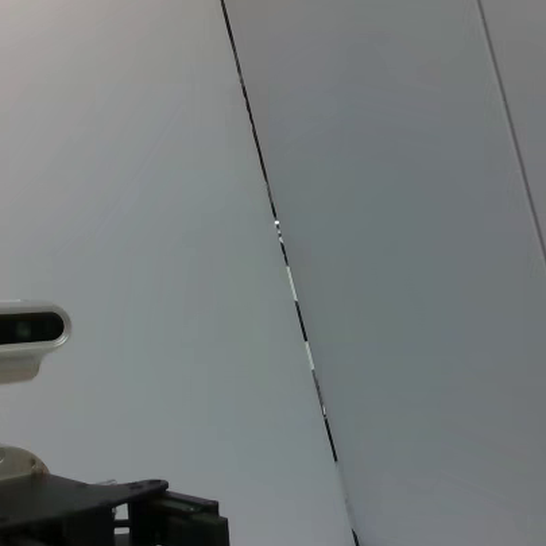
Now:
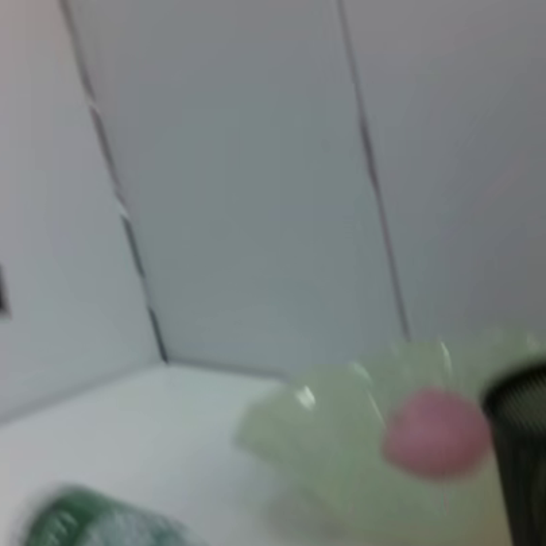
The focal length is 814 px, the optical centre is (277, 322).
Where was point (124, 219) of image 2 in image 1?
[325, 416]
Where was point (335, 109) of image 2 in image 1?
[534, 318]
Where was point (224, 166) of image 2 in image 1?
[425, 368]
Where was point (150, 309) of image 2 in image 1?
[347, 500]
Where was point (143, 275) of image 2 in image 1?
[341, 468]
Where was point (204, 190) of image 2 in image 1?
[404, 389]
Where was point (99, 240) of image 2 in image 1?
[302, 435]
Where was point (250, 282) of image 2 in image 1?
[450, 474]
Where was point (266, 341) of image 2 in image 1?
[467, 532]
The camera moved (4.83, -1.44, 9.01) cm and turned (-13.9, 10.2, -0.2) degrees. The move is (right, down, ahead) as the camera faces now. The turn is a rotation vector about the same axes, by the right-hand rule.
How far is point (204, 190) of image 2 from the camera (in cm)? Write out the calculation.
In image 1: (404, 389)
Lens distortion: small
Without the rotation = (404, 389) rotated by (13.9, -10.2, 0.2) degrees = (258, 190)
Shift in x = 258 - 204 = 54 px
Pixels from centre = 258 - 277 = -19 px
Depth = (focal length * move right - pixels from centre * move ahead) / shift = (814 * 4.83 - (-19) * 9.01) / 54 = (3931.62 - (-171.19)) / 54 = 4102.81 / 54 = 76.0 cm
